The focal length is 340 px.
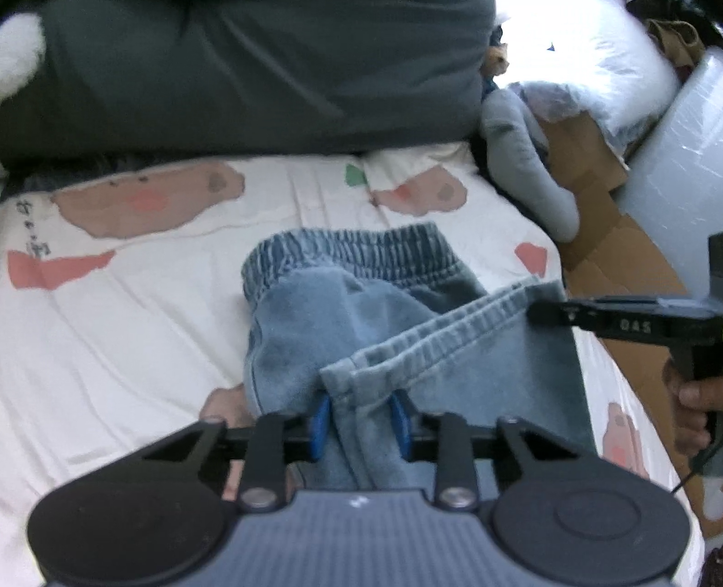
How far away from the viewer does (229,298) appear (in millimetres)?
246

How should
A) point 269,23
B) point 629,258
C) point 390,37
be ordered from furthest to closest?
1. point 629,258
2. point 390,37
3. point 269,23

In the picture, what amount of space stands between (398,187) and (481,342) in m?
0.306

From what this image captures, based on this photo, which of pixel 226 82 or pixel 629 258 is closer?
pixel 226 82

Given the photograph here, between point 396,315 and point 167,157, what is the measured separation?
311 mm

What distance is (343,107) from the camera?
1.289 ft

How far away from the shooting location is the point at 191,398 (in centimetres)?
18.7

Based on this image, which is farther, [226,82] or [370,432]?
[226,82]

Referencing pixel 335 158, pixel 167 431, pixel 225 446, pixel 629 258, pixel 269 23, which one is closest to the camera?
pixel 225 446

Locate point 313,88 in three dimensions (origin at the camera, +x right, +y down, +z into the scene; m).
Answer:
(-0.057, -0.249, 0.357)

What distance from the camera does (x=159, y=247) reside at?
248 mm

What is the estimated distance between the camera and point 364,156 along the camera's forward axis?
0.472 meters

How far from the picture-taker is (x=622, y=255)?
542 mm

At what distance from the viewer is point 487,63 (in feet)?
1.636

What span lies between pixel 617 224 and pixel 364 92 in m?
0.548

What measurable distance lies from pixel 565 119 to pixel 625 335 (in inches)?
24.24

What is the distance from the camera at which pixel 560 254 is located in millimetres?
657

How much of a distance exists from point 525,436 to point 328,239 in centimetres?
18.1

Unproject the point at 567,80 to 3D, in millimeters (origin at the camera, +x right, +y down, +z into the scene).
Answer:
(414, -436, 494)

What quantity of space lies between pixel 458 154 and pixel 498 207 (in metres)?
0.116

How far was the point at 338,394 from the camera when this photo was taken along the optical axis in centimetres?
14.6

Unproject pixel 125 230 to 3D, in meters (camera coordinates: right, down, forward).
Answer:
(-0.204, -0.057, 0.241)

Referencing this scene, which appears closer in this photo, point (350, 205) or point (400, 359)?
point (400, 359)
